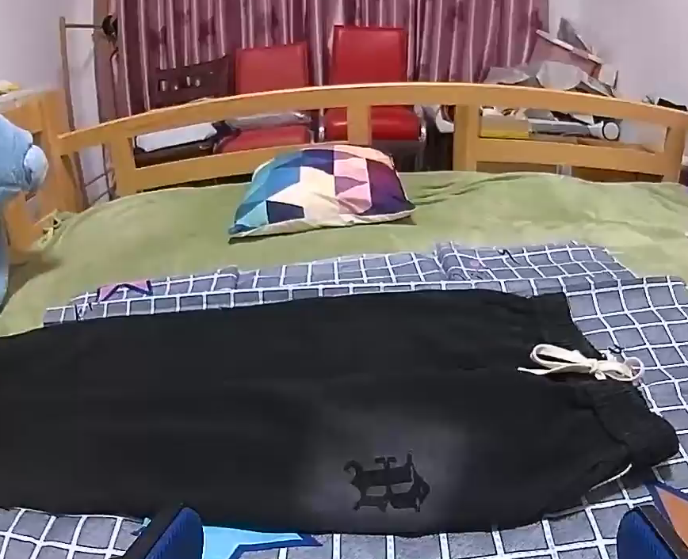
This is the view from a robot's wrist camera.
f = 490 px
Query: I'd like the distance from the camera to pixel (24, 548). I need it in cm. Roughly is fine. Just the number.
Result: 34
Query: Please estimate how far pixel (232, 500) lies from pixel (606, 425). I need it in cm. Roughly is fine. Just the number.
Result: 35
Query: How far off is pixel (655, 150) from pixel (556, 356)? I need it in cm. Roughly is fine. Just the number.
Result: 116
